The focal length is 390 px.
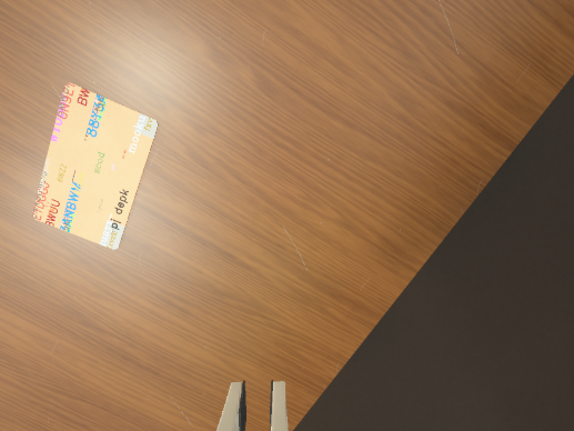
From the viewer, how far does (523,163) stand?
209 mm

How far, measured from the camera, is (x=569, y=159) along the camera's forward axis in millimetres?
179

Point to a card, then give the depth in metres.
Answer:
[93, 167], 0.231 metres

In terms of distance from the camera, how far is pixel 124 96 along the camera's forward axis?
0.727ft

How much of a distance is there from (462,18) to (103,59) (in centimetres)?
19.6

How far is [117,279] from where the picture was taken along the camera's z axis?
25.1cm

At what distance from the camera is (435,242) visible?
9.47 inches

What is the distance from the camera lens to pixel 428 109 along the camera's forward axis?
0.220m

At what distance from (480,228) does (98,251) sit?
9.05 inches

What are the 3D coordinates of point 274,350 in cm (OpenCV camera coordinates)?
(-0.8, 9.3, 26.3)

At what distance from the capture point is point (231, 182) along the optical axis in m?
0.233

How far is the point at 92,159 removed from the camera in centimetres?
23.0

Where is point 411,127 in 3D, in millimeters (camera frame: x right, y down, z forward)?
(72, -51, 223)
